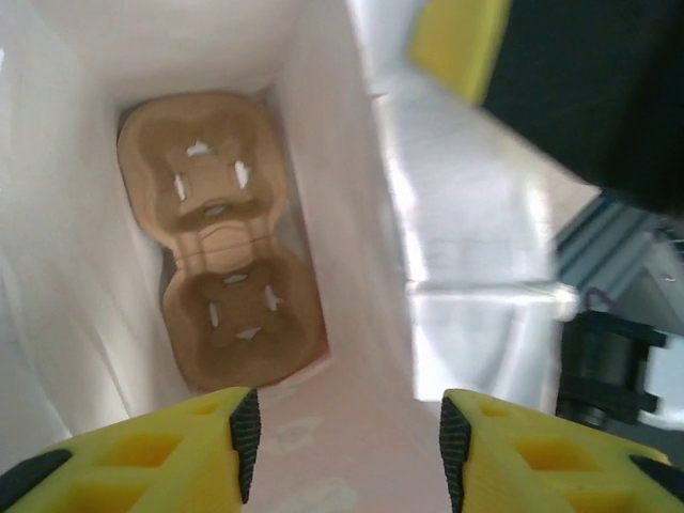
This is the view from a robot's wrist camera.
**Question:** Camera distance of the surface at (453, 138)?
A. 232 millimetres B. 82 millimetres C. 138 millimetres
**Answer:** C.

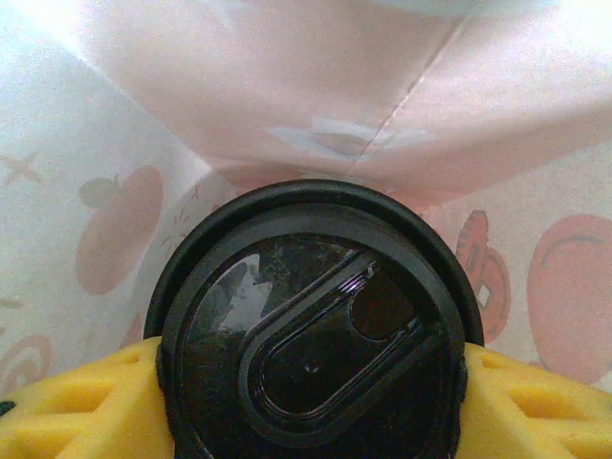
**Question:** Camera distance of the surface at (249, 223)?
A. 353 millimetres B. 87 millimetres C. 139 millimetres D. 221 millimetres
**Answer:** B.

